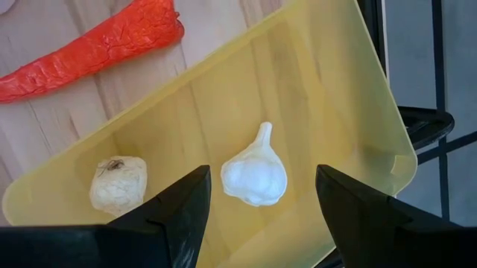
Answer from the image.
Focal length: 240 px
- How far are the fingers' ends from the carrot at column 143, row 29? Answer in a sentence.
- The distance separating the carrot at column 143, row 29 from the fingertips is 128mm.
- vertical distance from gripper axis to the translucent yellow tray at column 294, row 77 (end-effector frame)? Answer in a sentence.
- According to the wrist camera, the translucent yellow tray at column 294, row 77 sits relative to the claw's center line at 25mm up.
- Measured only along the gripper's pointing direction, how far away from the fingertips is the translucent yellow tray at column 294, row 77? Answer in a sentence.
- The forward distance from the fingertips along the tool axis to the translucent yellow tray at column 294, row 77 is 148mm.
- Check the distance from my fingertips to the garlic at column 252, row 172. Answer in a sentence.
- The distance from the fingertips to the garlic at column 252, row 172 is 78mm.
- Sideways distance, fingertips to the translucent yellow tray at column 294, row 77? Answer in a sentence.
- The side offset from the fingertips to the translucent yellow tray at column 294, row 77 works out to 43mm to the right.
